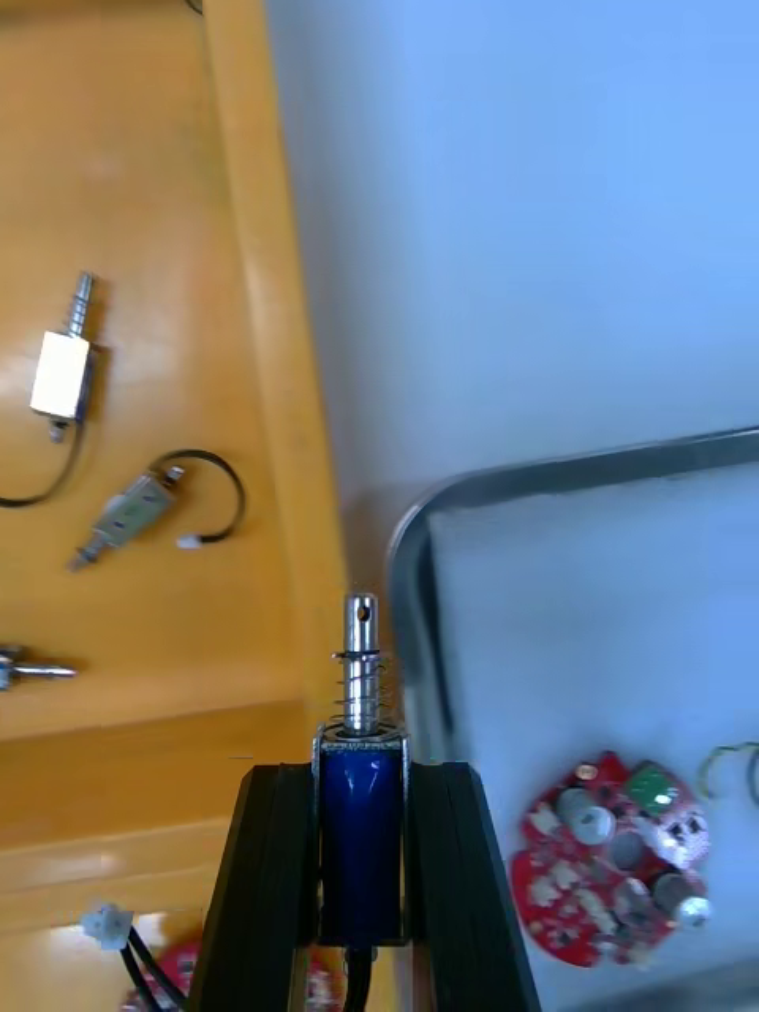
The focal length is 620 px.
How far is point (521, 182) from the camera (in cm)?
23.5
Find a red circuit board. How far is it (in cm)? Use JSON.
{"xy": [573, 902], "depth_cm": 25.7}
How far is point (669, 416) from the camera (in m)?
0.250
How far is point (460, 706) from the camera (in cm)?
25.6
